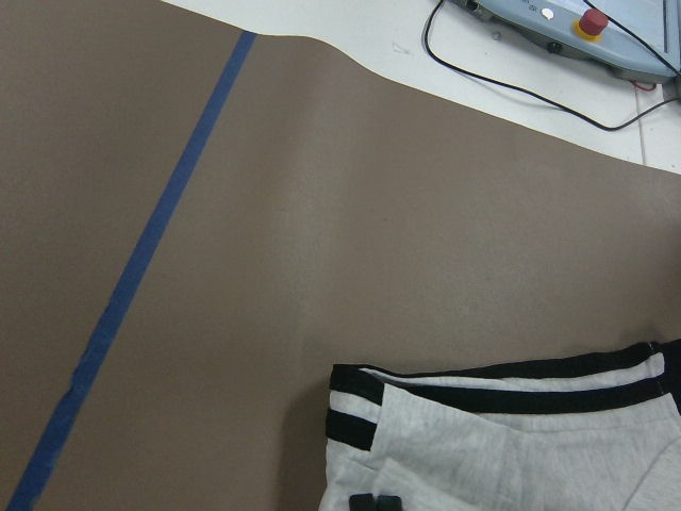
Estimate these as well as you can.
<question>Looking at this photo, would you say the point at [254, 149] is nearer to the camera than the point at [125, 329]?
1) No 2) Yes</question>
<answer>1</answer>
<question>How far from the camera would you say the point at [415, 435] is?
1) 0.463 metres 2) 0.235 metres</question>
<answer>2</answer>
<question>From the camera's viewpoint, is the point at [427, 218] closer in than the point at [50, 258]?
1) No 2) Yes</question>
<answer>1</answer>
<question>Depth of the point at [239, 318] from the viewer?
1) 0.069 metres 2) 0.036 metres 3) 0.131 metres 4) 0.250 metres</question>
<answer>4</answer>
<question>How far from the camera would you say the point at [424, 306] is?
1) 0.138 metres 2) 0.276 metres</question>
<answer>2</answer>
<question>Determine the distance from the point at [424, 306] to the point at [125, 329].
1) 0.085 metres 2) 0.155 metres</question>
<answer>2</answer>
